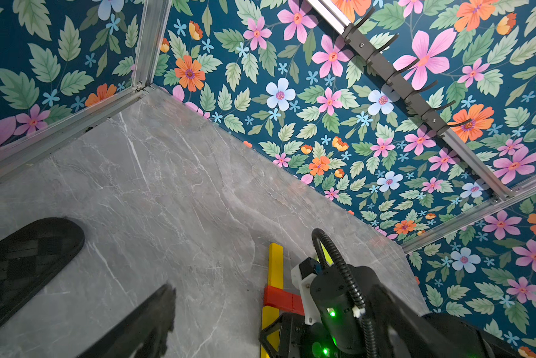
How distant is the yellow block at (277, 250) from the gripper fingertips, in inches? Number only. 14.3
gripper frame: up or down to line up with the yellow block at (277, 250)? down
